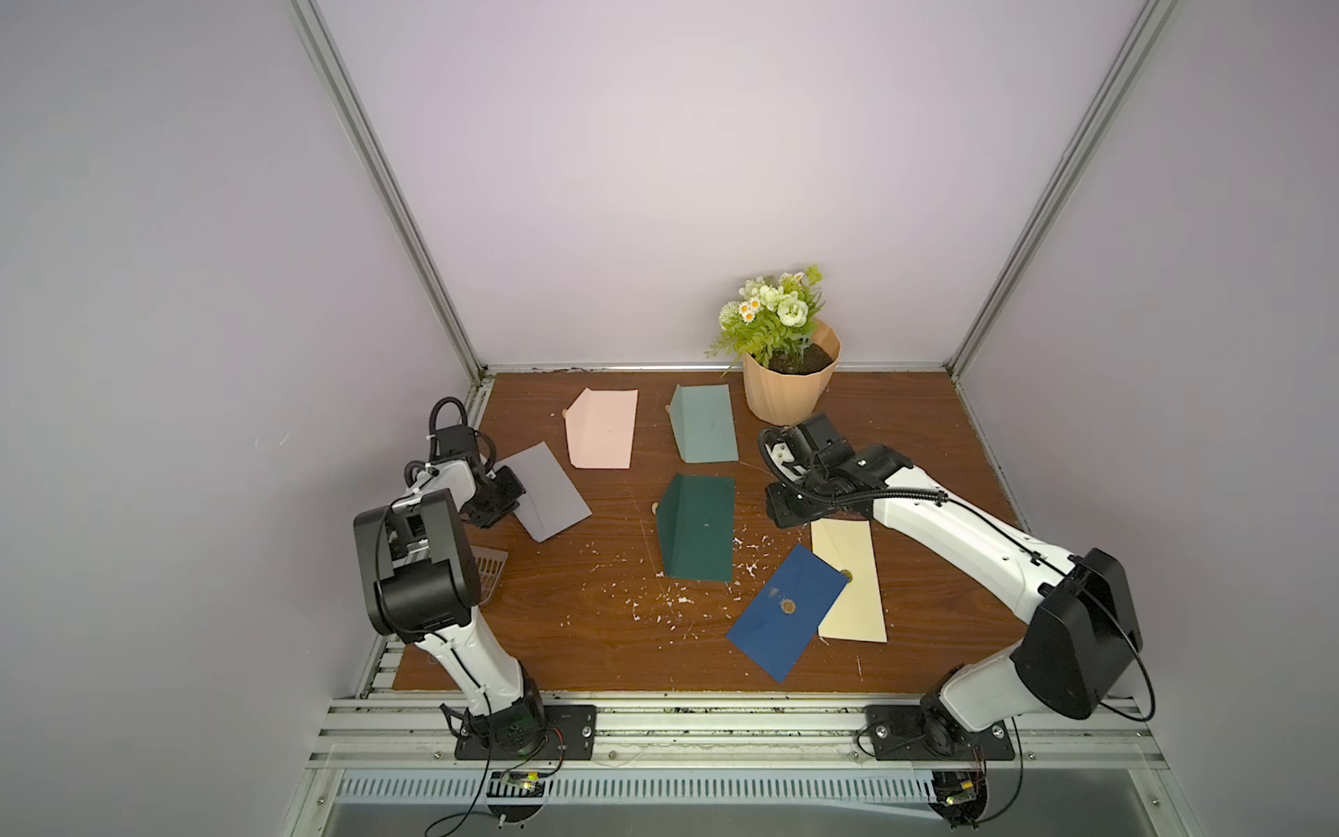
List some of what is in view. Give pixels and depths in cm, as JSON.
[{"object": "mint green envelope", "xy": [703, 416], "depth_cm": 113.6}, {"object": "dark green envelope", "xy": [696, 511], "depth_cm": 99.9}, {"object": "artificial green flower plant", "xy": [770, 321], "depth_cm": 90.0}, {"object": "aluminium rail frame front", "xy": [634, 732], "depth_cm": 76.6}]
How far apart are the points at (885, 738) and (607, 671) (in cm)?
42.9
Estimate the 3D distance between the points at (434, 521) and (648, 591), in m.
0.466
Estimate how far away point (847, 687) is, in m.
0.782
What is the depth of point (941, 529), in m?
0.511
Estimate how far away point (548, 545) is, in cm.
94.4
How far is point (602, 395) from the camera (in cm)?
120.1
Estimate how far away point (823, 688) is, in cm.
78.4
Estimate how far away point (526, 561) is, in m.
0.935
